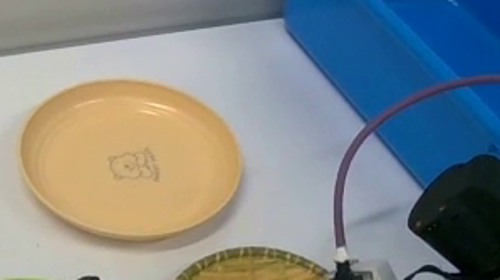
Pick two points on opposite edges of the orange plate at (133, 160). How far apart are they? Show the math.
Real size ≈ 19.5 cm
Opposite edges: (22, 160), (240, 160)
Size in the image = 240 - 22 = 218 px
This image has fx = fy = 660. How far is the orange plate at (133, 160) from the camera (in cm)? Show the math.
Distance from the camera = focal length * real size / size in the image = 660 * 19.5 / 218 = 59.0 cm
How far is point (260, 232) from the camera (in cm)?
61.2
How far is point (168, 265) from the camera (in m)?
0.561
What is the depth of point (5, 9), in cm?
66.9
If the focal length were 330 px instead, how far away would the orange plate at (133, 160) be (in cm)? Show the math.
Distance from the camera = focal length * real size / size in the image = 330 * 19.5 / 218 = 29.5 cm
